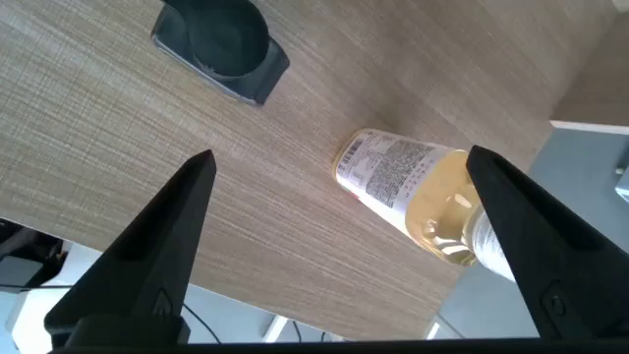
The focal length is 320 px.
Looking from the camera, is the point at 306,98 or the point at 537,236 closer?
the point at 537,236

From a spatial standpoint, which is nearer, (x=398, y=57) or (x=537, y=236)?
(x=537, y=236)

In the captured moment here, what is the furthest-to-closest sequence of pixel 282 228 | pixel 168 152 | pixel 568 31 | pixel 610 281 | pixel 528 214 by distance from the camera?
1. pixel 568 31
2. pixel 282 228
3. pixel 168 152
4. pixel 528 214
5. pixel 610 281

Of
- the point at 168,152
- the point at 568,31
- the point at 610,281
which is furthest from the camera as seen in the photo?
the point at 568,31

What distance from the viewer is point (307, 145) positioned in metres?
0.284

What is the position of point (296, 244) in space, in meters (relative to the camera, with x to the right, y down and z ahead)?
(-0.018, 0.067, 0.305)

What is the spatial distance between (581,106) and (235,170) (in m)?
0.375

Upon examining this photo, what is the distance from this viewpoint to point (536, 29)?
0.335 m

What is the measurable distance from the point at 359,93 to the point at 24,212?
276 millimetres

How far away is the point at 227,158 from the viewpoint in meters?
0.264

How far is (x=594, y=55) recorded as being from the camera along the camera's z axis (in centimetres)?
36.2

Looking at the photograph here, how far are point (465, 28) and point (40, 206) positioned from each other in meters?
0.389

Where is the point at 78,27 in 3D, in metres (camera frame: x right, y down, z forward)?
(-0.159, -0.099, 0.214)

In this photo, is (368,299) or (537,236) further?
(368,299)

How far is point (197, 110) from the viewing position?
249mm

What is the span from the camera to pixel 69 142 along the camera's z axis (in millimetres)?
227

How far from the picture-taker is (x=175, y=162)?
25.3 centimetres

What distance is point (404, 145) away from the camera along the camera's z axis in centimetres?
22.3

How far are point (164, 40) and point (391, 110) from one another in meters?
0.211

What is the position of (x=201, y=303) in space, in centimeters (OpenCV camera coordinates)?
(-36.4, 41.7, 102.6)

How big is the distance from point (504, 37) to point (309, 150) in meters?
0.234

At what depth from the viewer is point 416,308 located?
37.9 cm

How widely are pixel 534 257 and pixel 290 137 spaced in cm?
21.4
